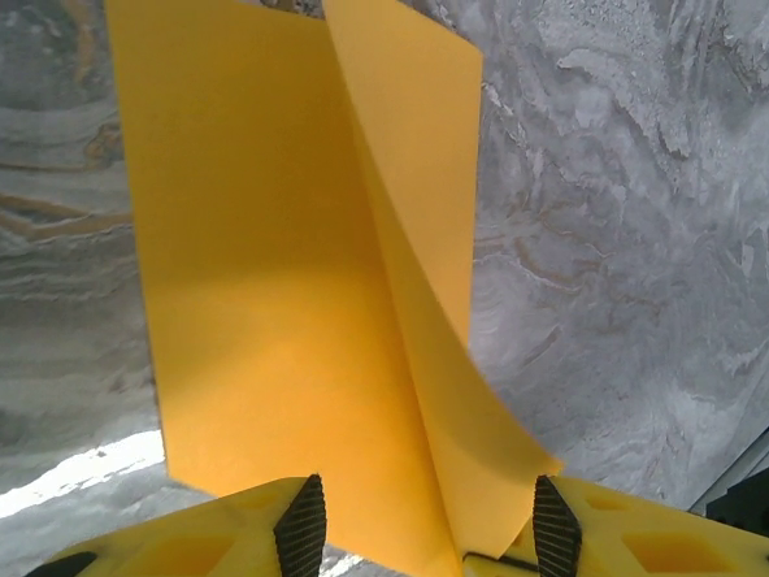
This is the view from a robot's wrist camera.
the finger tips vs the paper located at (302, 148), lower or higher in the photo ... lower
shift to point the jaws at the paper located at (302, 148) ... left by 3cm / up by 6cm
